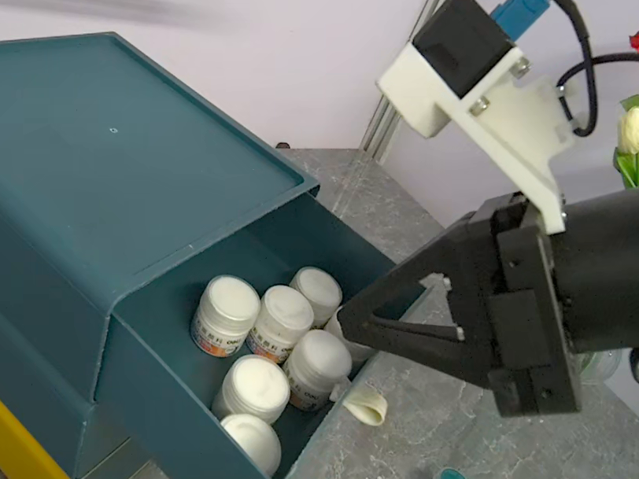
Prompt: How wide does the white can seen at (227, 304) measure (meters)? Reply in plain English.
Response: The breadth of the white can seen at (227, 304) is about 0.033 m.

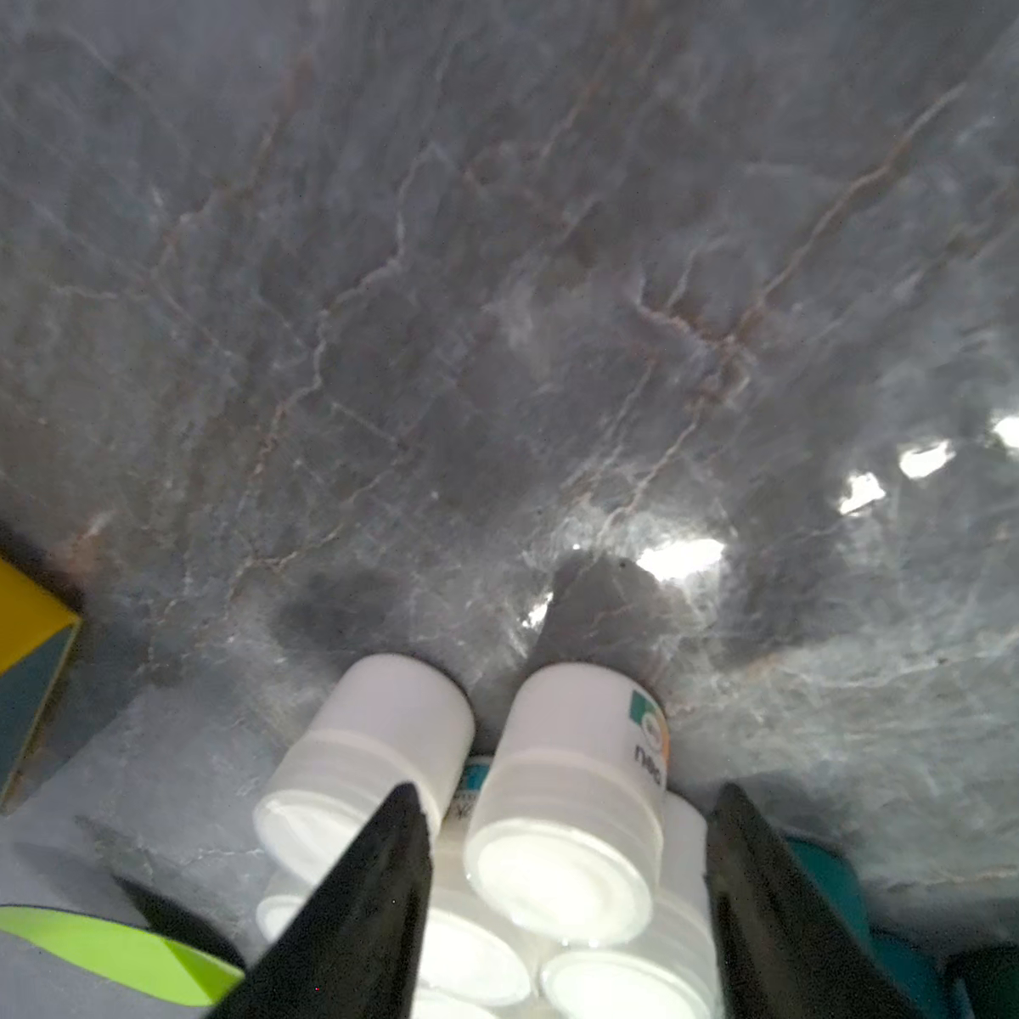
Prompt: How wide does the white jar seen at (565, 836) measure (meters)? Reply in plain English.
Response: The breadth of the white jar seen at (565, 836) is about 0.031 m.

